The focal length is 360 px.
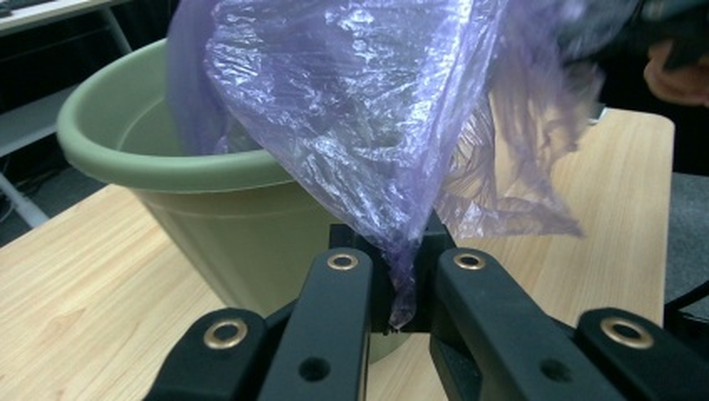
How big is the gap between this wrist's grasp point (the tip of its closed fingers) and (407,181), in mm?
20

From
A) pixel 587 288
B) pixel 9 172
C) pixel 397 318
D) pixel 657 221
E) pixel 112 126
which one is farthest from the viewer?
pixel 9 172

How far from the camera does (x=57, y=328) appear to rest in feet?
1.04

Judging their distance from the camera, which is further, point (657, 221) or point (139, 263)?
point (139, 263)

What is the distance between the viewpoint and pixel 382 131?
0.10m

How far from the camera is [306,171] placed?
0.09m

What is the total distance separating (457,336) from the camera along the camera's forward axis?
0.07m

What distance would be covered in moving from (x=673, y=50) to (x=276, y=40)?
17.9 cm

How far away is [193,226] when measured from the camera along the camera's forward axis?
15.2 centimetres

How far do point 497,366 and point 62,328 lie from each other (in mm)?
394

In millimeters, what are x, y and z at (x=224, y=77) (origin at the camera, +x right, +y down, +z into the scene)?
(-39, -37, 109)

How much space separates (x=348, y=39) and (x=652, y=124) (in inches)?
19.44

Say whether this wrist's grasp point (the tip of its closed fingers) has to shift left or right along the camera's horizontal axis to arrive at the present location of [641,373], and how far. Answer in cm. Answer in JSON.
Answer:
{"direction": "right", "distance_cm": 2.9}

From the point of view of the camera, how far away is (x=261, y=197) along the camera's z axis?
121mm

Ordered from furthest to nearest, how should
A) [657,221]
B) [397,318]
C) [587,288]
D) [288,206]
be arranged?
1. [657,221]
2. [587,288]
3. [288,206]
4. [397,318]

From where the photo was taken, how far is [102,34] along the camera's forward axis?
1796 mm

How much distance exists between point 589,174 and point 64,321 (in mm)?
533

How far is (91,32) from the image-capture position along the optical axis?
1.75m

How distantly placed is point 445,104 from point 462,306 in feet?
0.20

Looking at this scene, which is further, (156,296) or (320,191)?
(156,296)

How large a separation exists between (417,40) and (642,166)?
0.40 meters

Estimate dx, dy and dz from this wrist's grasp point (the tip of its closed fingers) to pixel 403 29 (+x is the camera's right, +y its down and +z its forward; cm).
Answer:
(0.6, -5.7, 0.3)

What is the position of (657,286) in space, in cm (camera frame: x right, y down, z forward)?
(23.4, 6.6, 27.8)

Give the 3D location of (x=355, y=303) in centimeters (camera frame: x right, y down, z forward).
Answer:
(0.0, 1.8, 6.2)

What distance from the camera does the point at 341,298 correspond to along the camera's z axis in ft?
0.21

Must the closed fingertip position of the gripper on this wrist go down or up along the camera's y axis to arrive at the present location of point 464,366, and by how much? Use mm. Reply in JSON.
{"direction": "down", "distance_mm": 30}

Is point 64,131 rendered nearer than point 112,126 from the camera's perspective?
Yes
